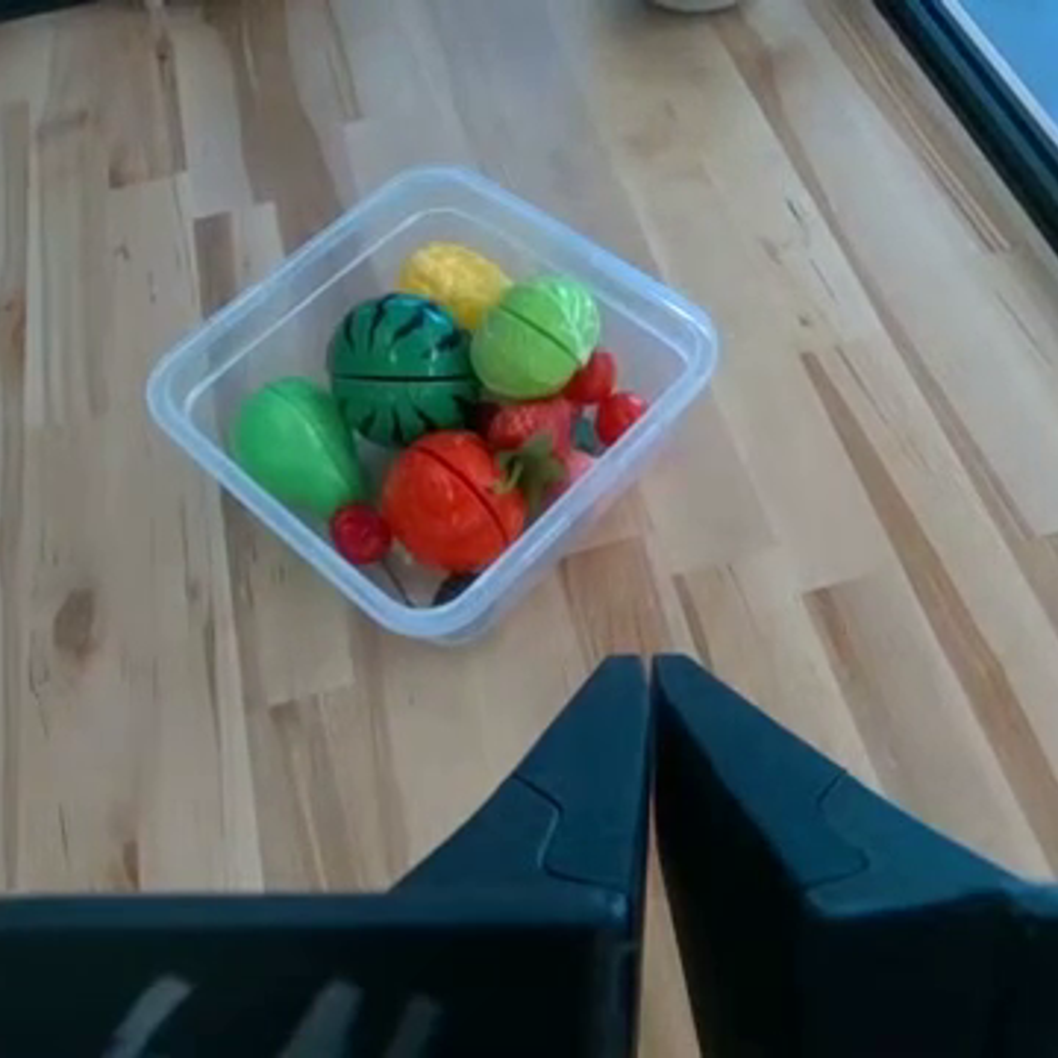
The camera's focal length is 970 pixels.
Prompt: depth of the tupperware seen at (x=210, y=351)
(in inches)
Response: 15.6in

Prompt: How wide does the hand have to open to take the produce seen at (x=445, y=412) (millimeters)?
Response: 54mm

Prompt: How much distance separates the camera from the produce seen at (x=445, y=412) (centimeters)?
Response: 37.1cm

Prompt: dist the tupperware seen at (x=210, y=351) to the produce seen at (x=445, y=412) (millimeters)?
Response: 107mm

